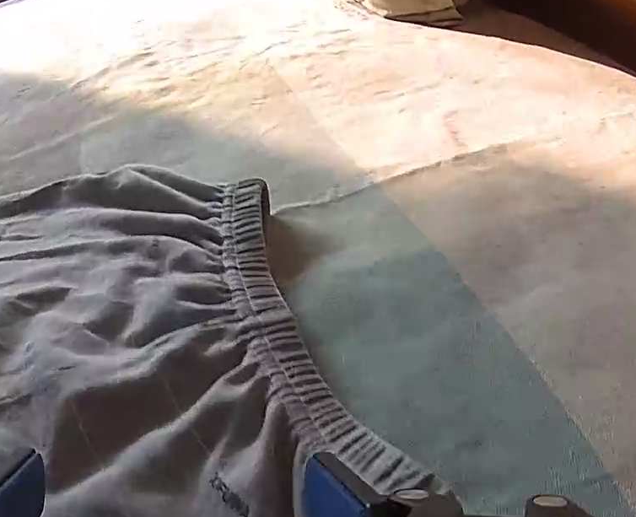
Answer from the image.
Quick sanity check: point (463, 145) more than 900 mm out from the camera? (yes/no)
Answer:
No.
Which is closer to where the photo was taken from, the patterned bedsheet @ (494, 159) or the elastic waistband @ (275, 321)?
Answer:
elastic waistband
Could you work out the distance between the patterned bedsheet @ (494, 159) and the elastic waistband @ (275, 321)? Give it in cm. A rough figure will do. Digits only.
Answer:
20
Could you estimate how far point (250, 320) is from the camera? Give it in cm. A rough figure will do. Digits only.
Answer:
25
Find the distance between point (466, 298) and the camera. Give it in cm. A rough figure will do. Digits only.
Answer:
27
